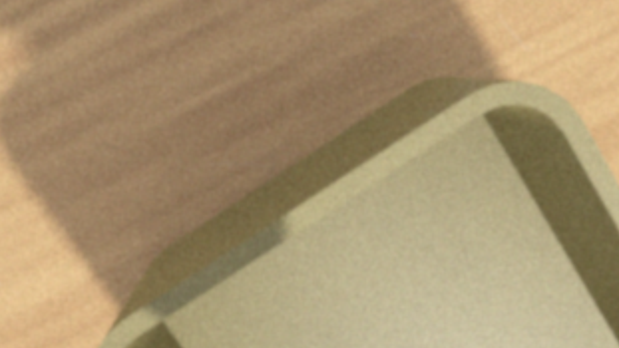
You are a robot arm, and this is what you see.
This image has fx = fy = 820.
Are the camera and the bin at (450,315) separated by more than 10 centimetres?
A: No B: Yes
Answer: B: Yes
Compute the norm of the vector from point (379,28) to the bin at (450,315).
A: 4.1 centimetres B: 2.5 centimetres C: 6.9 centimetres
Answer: C: 6.9 centimetres
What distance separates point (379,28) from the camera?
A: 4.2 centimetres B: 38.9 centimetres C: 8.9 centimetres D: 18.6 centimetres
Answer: D: 18.6 centimetres
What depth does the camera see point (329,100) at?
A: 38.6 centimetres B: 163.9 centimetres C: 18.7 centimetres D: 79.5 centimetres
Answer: C: 18.7 centimetres
